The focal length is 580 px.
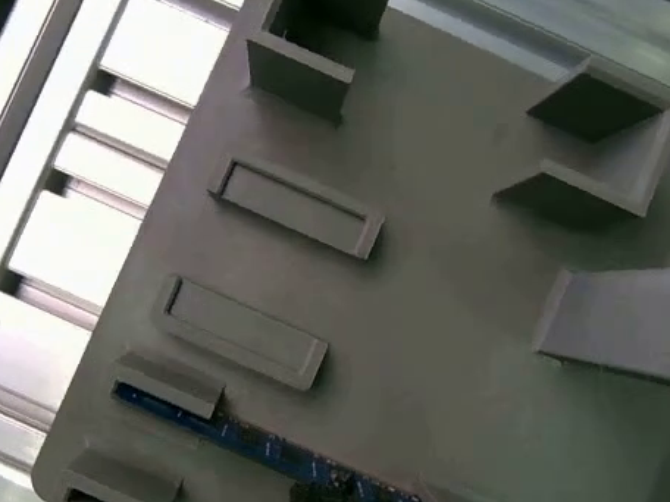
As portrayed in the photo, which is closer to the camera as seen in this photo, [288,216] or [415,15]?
[288,216]

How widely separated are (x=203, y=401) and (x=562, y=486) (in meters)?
0.13

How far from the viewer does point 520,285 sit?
0.21 metres

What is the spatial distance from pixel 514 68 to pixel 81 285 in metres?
0.17

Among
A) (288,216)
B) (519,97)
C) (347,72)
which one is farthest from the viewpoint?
(519,97)

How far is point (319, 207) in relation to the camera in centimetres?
19.4

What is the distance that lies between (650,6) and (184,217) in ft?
0.62

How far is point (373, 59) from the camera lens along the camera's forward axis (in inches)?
8.25

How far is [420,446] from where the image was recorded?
203 mm

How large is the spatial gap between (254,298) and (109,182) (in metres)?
0.07

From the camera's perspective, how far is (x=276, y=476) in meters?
0.20

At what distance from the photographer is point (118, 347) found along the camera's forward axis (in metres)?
0.19

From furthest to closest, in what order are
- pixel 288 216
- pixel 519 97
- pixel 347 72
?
pixel 519 97
pixel 288 216
pixel 347 72

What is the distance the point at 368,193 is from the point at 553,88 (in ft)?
0.22

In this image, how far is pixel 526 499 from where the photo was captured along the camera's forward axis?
20.6 centimetres

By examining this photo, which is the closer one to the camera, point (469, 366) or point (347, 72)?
point (347, 72)

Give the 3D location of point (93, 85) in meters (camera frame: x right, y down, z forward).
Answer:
(-0.087, -0.060, 0.205)

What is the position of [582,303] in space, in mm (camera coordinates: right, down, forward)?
(79, 17, 194)

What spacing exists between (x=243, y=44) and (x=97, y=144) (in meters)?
0.06

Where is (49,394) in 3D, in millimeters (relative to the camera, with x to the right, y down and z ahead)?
(-101, 50, 194)

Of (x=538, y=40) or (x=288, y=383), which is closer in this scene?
(x=288, y=383)

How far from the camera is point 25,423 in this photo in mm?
195

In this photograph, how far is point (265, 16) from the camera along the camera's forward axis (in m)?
0.17
